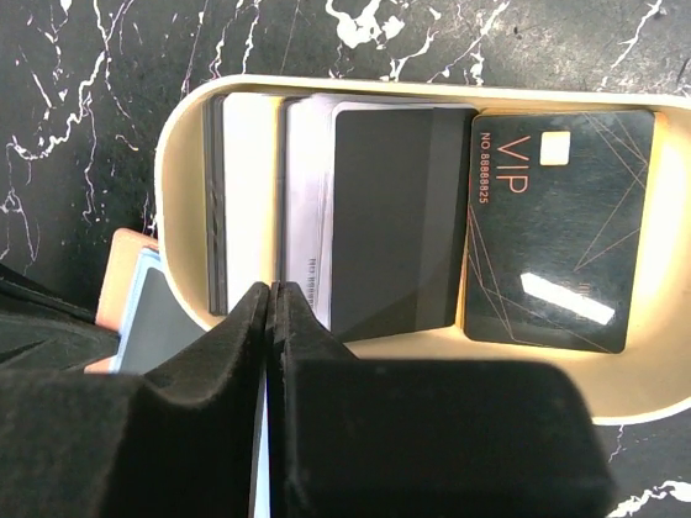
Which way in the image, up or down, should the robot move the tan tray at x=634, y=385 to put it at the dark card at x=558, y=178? up
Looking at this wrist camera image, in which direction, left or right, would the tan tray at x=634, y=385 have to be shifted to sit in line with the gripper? left
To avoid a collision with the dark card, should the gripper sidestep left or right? left
